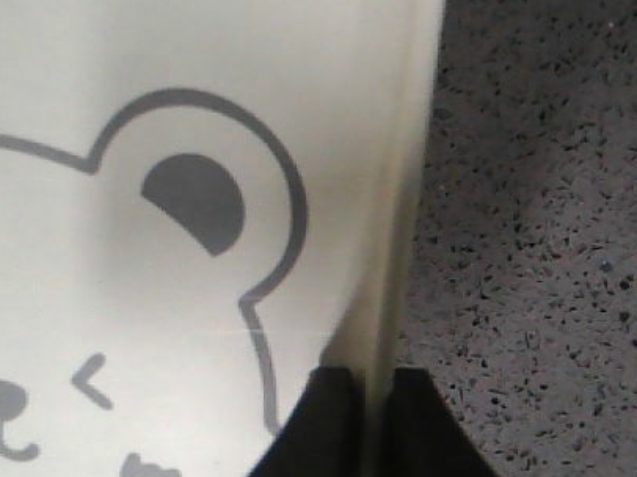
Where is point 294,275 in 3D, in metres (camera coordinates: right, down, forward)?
(-0.004, 0.006, 0.125)

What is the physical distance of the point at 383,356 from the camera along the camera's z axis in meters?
0.121

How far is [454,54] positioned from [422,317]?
0.070 m

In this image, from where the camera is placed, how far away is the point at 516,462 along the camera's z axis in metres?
0.206

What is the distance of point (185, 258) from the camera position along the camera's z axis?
0.128 metres

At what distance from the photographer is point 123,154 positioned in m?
0.126

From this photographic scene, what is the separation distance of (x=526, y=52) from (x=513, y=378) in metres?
0.085

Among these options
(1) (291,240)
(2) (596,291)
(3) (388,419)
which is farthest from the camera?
(2) (596,291)

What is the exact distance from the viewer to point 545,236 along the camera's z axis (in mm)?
197

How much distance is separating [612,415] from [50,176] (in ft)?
0.490

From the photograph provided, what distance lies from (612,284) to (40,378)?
0.136 metres

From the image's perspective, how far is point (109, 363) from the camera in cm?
13.5

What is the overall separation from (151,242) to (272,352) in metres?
0.027

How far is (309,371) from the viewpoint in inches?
5.03

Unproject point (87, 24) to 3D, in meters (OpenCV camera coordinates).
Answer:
(-0.036, -0.033, 0.123)

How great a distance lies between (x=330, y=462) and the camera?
0.287 feet

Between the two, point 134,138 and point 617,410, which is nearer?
point 134,138

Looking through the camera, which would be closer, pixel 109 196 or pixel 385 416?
pixel 385 416

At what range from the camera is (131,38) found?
122mm

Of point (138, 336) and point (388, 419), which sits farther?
point (138, 336)

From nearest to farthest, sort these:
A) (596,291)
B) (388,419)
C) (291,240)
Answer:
(388,419), (291,240), (596,291)

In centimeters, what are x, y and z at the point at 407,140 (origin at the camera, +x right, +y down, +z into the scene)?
(1.4, -1.5, 11.9)

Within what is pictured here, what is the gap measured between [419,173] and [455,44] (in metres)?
0.087
